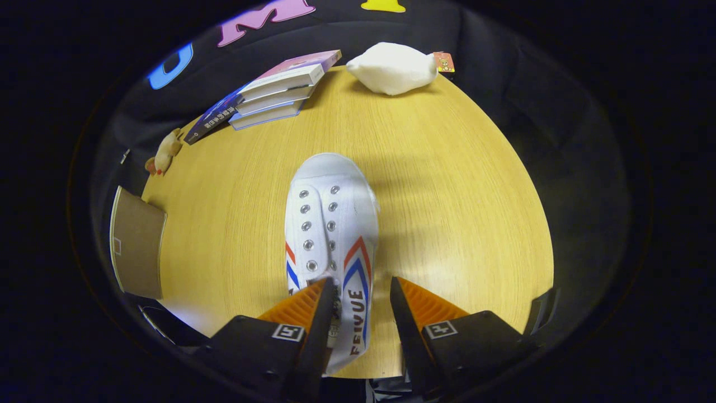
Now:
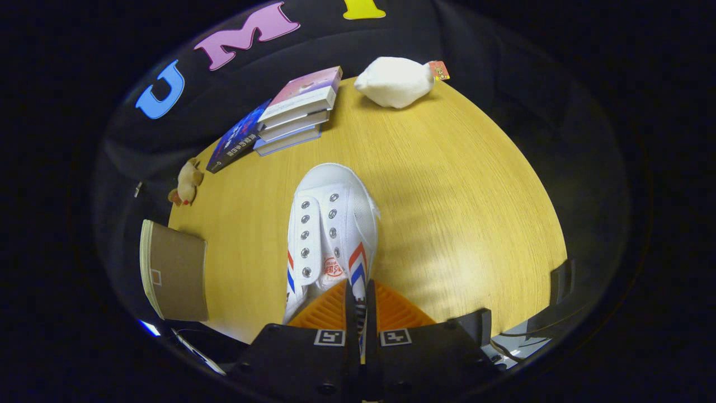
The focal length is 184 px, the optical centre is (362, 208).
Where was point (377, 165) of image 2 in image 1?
[350, 150]
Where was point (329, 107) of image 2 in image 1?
[311, 84]
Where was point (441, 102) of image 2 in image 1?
[440, 96]
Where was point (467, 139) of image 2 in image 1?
[462, 136]
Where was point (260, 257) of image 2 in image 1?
[209, 240]
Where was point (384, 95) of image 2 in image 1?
[375, 78]
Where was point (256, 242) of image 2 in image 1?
[207, 224]
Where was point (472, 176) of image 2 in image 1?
[461, 177]
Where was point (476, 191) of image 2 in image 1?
[463, 195]
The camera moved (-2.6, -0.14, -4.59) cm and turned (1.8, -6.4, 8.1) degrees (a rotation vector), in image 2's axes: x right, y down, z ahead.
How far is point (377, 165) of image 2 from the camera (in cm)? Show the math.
Match in image 1: (350, 150)
Lens distortion: too large to triangulate
Estimated depth: about 28.8 cm
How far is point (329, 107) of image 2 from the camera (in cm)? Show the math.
Match in image 1: (311, 84)
Lens distortion: too large to triangulate
Estimated depth: about 28.8 cm
